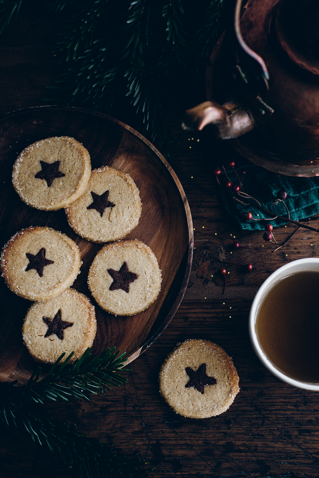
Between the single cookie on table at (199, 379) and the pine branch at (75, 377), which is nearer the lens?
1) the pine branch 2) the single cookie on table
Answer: 1)
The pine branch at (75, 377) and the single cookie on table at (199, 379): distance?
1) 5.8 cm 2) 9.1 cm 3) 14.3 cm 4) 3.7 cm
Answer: 2)
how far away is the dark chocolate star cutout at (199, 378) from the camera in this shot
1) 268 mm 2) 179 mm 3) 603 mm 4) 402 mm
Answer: 1)
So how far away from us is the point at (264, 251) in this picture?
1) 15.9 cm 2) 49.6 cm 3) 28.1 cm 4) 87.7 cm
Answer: 3)
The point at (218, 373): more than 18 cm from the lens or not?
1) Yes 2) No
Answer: 1)
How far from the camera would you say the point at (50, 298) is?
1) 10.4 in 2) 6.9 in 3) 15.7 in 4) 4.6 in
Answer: 1)
